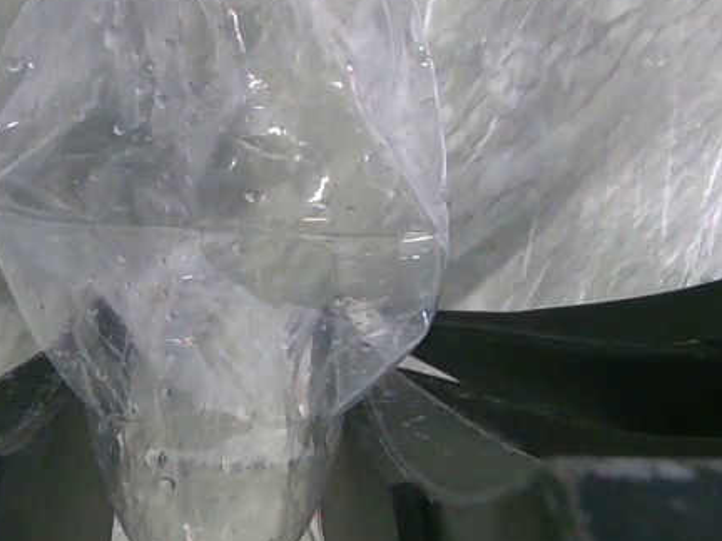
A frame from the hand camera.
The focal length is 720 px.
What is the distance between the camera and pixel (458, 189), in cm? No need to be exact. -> 23 centimeters
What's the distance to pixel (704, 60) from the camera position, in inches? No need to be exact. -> 12 inches
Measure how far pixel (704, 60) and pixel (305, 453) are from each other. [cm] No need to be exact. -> 27 centimeters
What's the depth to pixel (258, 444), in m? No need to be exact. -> 0.11 meters
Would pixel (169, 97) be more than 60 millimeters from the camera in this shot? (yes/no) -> yes
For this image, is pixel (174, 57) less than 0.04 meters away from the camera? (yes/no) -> no
